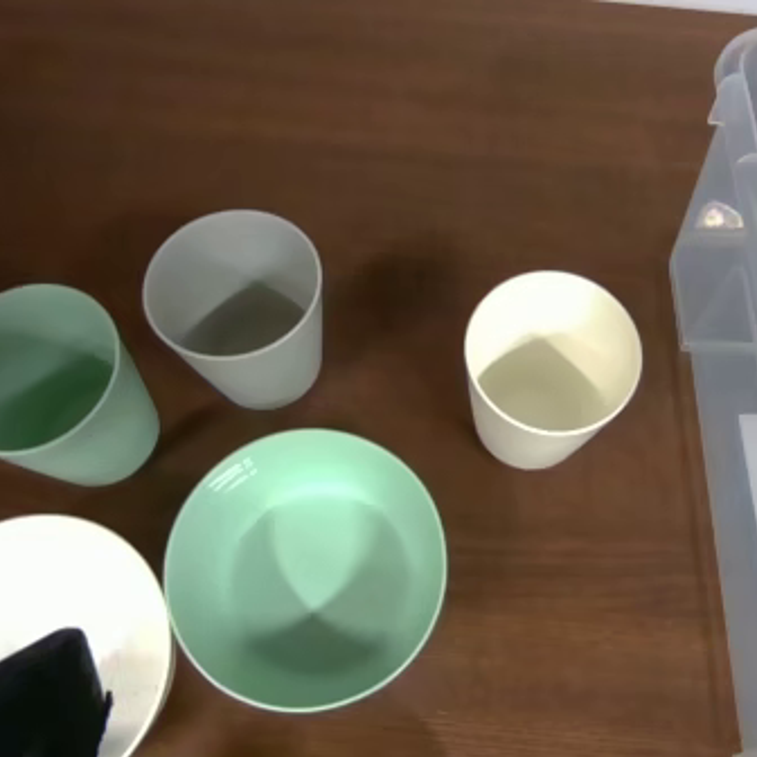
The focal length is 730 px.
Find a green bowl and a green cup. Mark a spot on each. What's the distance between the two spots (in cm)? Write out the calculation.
Green bowl: pixel (307, 537), depth ≈ 36.0 cm
Green cup: pixel (41, 397), depth ≈ 35.9 cm
Difference across the image ≈ 14.8 cm
Depth difference = 36.0 − 35.9 = 0.1 cm
Straight-line distance = √(difference across the image² + depth difference²) = √(14.8² + 0.1²) = 14.8 cm
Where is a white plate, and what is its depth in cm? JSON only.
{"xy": [37, 575], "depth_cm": 32.8}
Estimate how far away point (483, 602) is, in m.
0.35
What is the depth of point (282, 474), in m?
0.35
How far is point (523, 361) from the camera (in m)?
0.38
